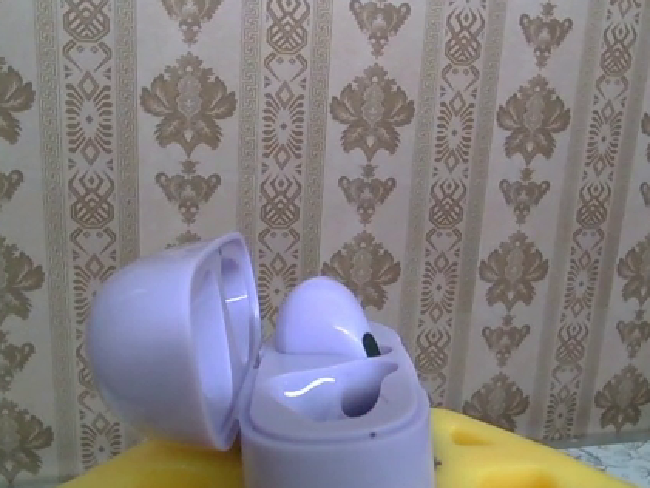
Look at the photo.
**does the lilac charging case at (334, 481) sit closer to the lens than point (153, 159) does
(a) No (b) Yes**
b

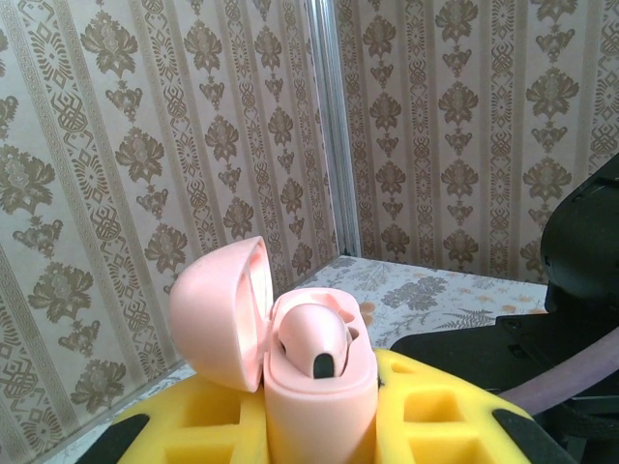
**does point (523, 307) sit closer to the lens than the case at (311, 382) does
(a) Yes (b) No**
b

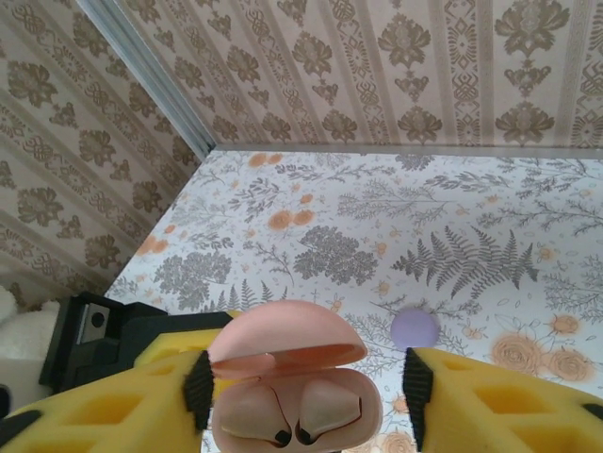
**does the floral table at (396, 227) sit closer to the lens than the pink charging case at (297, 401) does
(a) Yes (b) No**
b

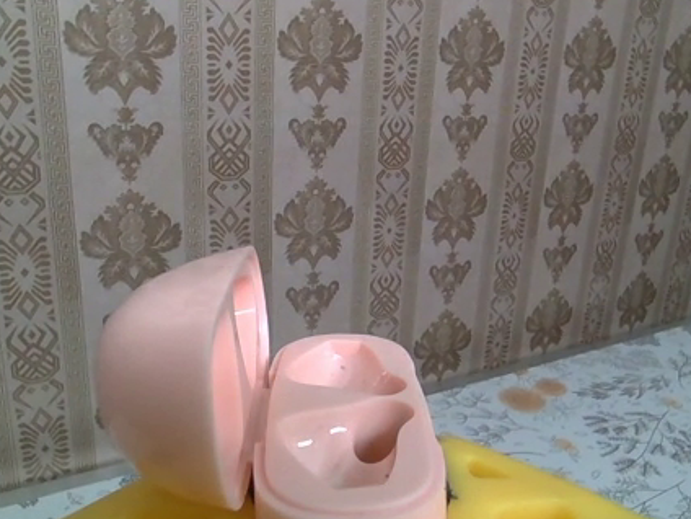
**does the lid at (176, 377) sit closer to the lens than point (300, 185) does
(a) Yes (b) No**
a

